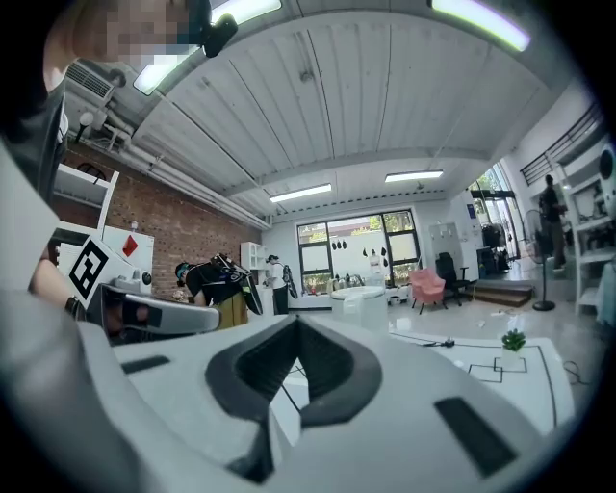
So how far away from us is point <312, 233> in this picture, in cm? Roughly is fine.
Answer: 440 centimeters
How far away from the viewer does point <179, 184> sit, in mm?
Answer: 1749 millimeters
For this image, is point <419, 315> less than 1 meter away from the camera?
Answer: no
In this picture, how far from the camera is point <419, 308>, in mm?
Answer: 2467 millimeters
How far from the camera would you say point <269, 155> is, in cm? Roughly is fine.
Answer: 203 centimeters
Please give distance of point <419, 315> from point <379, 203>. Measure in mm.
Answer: 2865 millimeters
